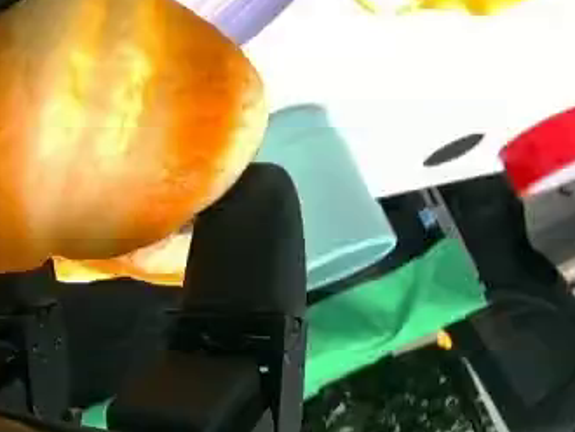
The 3D distance between the surface at (x=563, y=310) and the mug located at (x=331, y=208) comes to 1.2 metres.
Measured point to point, the surface at (x=295, y=13) and the surface at (x=570, y=96) are 0.4 metres apart.
The distance from the camera to the surface at (x=563, y=310) is 1.4 metres.
The Euclidean distance from the surface at (x=368, y=389) to the surface at (x=518, y=335) measures 3.5 metres.
The camera is separated from the mug located at (x=331, y=208) by 0.4 metres.
In this photo, of the surface at (x=295, y=13) and the surface at (x=570, y=96), the one closer to the camera is the surface at (x=295, y=13).
